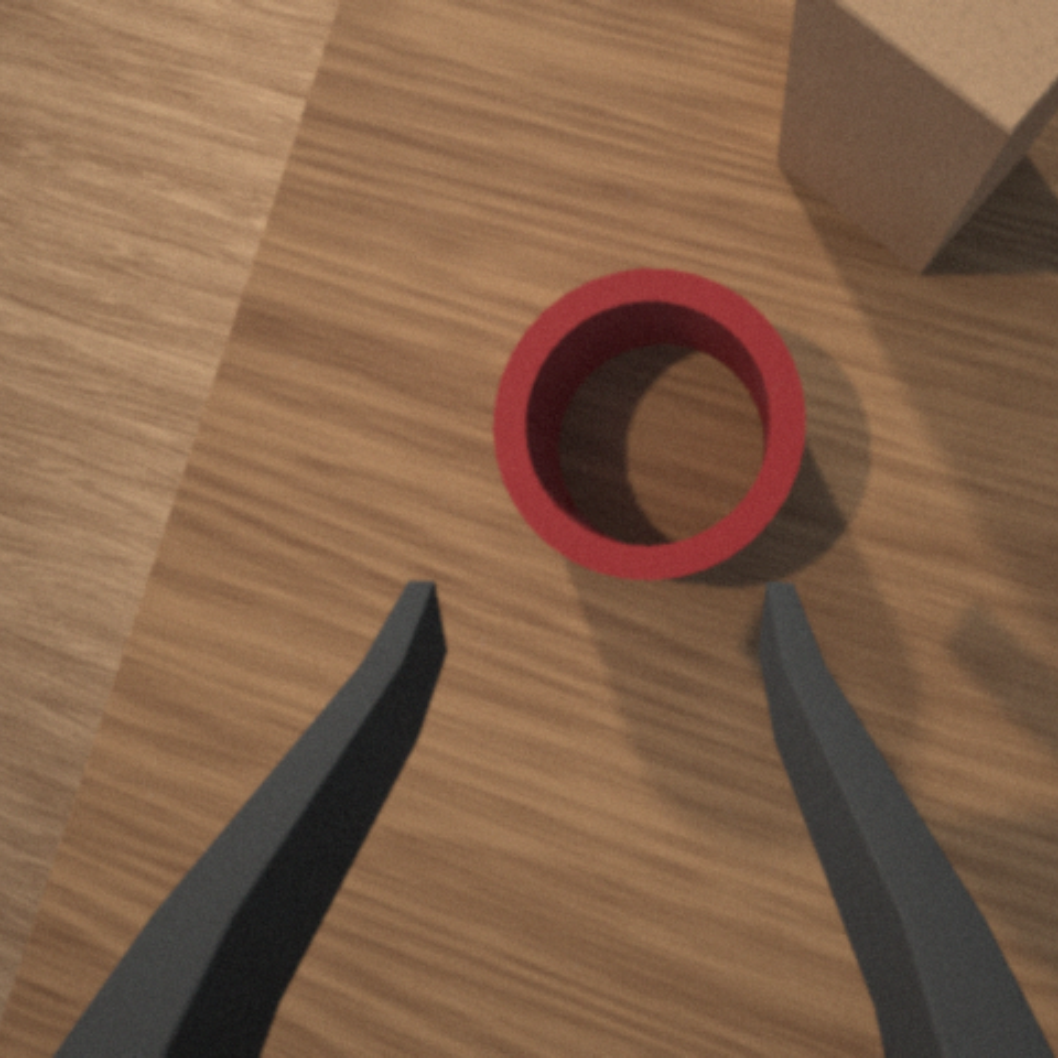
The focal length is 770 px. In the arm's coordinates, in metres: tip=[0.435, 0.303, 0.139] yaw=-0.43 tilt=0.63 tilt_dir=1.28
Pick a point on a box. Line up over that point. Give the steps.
Box: pixel (926, 104)
Spot straight below the gripper: (657, 595)
Gap right in the image: about 0.078 m
Gap up in the image: about 0.130 m
Image right, in the arm's axes = (cos(yaw), sin(yaw)) = (cos(-0.43), sin(-0.43)) = (0.909, -0.417)
Image up, in the arm's axes = (-sin(yaw), cos(yaw)) = (0.417, 0.909)
Move = gap right * image right + gap up * image up = 0.078 * (0.909, -0.417) + 0.130 * (0.417, 0.909) = (0.125, 0.086) m
Target = tip + move = (0.435, 0.303) + (0.125, 0.086) = (0.560, 0.389) m
Length of the move = sqrt(0.125^2 + 0.086^2) = 0.152 m
Already lined up (within 0.02 m)? 0.152 >= 0.02, so no
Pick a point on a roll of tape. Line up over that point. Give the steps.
Roll of tape: pixel (616, 331)
Spot straight below the gripper: (657, 595)
Gap right in the image: about -0.012 m
Gap up in the image: about 0.090 m
Image right, in the arm's axes = (cos(yaw), sin(yaw)) = (cos(-0.43), sin(-0.43)) = (0.909, -0.417)
Image up, in the arm's axes = (-sin(yaw), cos(yaw)) = (0.417, 0.909)
Move = gap right * image right + gap up * image up = -0.012 * (0.909, -0.417) + 0.090 * (0.417, 0.909) = (0.027, 0.087) m
Target = tip + move = (0.435, 0.303) + (0.027, 0.087) = (0.462, 0.390) m
Length of the move = sqrt(0.027^2 + 0.087^2) = 0.091 m
Already lined up (within 0.02 m)? 0.091 >= 0.02, so no
